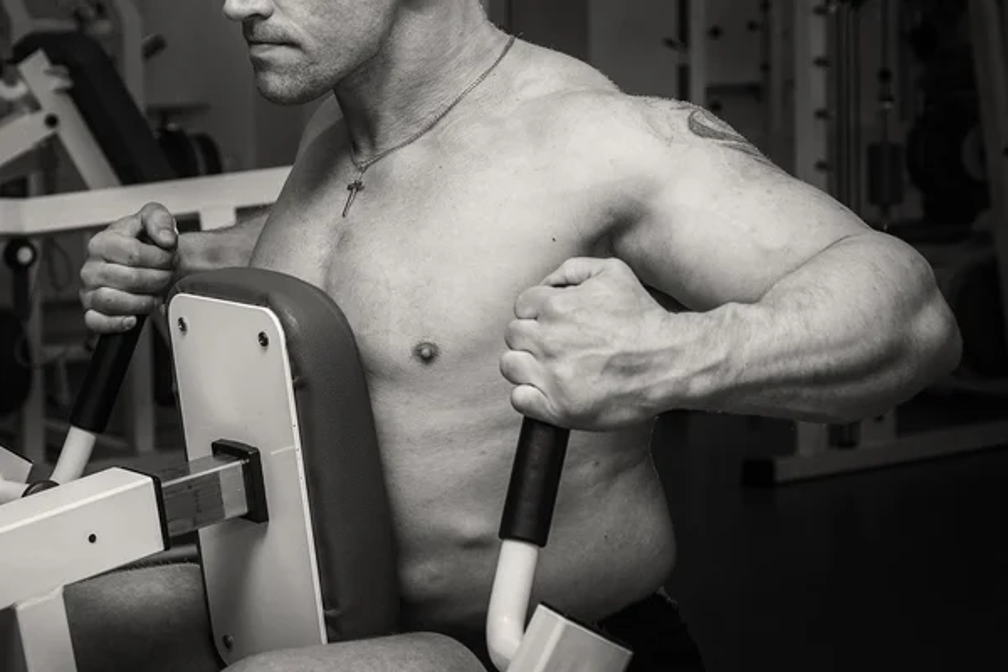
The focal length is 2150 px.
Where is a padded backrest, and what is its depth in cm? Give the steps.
Pixel: (330, 447)
Opposite edges: (276, 273), (383, 632)
Size in the image = √((383 - 276)² + (632 - 273)²) = 375 px
Physical size ≈ 31.4 cm
Depth = focal length × physical size / size in the image = 2150 × 31.4 / 375 = 180.0 cm
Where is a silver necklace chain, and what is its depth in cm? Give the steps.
Pixel: (420, 133)
Opposite edges: (343, 209), (516, 37)
Size in the image = √((516 - 343)² + (209 - 37)²) = 244 px
Physical size ≈ 23.1 cm
Depth = focal length × physical size / size in the image = 2150 × 23.1 / 244 = 203.5 cm
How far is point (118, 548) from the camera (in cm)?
171.8
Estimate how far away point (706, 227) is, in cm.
181.1
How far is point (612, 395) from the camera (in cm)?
162.6
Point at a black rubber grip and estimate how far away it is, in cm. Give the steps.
Pixel: (535, 483)
Opposite edges: (523, 540), (546, 424)
Size in the image = √((546 - 523)² + (540 - 424)²) = 118 px
Physical size ≈ 8.8 cm
Depth = focal length × physical size / size in the image = 2150 × 8.8 / 118 = 160.3 cm
